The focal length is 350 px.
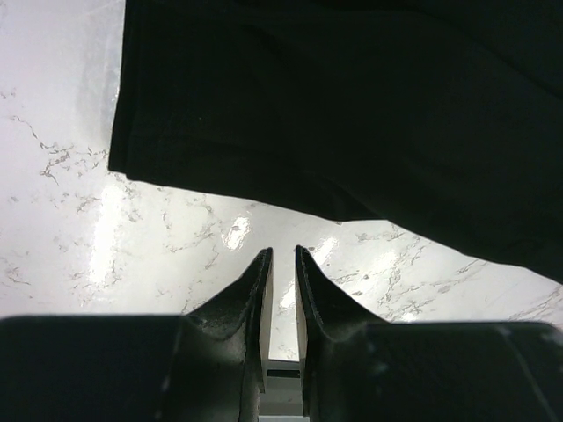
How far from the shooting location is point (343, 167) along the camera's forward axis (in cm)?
21.2

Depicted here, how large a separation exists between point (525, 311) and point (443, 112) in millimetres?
330

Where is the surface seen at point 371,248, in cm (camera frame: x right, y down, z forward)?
(7.0, 3.0, 28.5)

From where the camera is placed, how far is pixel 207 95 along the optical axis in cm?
17.3

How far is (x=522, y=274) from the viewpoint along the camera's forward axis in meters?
0.348

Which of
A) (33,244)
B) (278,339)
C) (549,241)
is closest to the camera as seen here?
(33,244)

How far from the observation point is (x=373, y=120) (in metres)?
0.199

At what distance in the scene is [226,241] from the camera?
0.841ft

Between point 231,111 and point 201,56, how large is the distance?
0.030 m

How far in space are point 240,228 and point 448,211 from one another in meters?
0.156

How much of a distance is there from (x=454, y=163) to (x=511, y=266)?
0.567 feet

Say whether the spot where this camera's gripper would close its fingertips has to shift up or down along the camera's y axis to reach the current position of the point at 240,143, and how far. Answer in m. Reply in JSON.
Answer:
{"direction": "up", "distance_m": 0.057}

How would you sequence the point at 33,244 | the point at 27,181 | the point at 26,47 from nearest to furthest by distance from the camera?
the point at 26,47 → the point at 27,181 → the point at 33,244

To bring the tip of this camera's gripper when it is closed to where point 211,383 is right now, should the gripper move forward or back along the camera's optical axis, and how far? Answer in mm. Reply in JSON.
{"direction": "back", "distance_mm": 101}

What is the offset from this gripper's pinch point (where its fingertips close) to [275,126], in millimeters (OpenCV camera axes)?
(-4, -66, 42)

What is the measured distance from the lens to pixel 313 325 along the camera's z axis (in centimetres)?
7.2

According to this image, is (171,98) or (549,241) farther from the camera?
(549,241)

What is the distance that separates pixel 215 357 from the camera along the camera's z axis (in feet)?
0.153

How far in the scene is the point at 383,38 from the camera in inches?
6.60

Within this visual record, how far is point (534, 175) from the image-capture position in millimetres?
250

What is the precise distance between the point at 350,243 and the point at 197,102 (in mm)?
163

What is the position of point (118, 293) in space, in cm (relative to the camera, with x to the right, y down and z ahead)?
(-13.7, 6.6, 27.9)

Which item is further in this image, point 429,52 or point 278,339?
point 278,339

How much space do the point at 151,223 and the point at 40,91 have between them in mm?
100

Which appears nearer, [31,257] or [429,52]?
[429,52]

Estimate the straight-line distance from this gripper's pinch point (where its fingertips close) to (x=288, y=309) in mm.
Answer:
194

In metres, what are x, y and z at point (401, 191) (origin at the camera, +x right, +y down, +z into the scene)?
(0.079, -0.014, 0.236)
